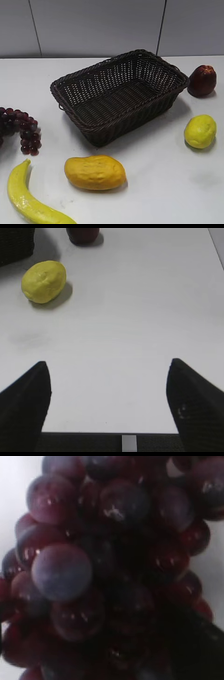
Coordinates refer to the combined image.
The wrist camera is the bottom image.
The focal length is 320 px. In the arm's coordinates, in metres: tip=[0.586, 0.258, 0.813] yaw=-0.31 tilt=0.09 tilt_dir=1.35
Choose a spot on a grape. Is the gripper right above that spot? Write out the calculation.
Grape: pixel (116, 544)
Going straight down, the gripper lands at: (84, 627)
Error right in the picture ≈ 0.011 m
Error up in the picture ≈ 0.031 m
Picture right, in the arm's axes = (cos(yaw), sin(yaw)) = (cos(-0.31), sin(-0.31)) = (0.952, -0.305)
Picture up, in the arm's axes = (-sin(yaw), cos(yaw)) = (0.305, 0.952)
Move = error right · picture right + error up · picture up = 0.011 · (0.952, -0.305) + 0.031 · (0.305, 0.952) = (0.020, 0.026) m
New position = tip + move = (0.586, 0.258) + (0.020, 0.026) = (0.606, 0.284) m
Length of the move = √(0.020² + 0.026²) = 0.033 m
Lined up (within 0.02 m)? 0.033 ≥ 0.02, so no
